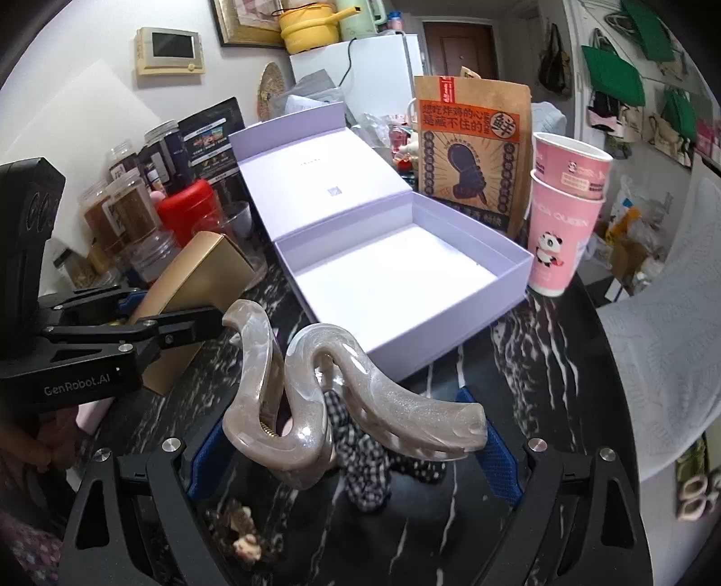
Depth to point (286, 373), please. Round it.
4 in
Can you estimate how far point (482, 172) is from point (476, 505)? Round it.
14 in
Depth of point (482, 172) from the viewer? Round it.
12 in
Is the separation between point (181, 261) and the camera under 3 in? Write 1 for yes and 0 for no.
0
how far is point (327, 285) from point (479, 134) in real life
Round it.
11 in
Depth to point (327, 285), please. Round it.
14 in
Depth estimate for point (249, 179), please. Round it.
15 in
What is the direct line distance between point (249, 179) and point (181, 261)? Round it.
12 in
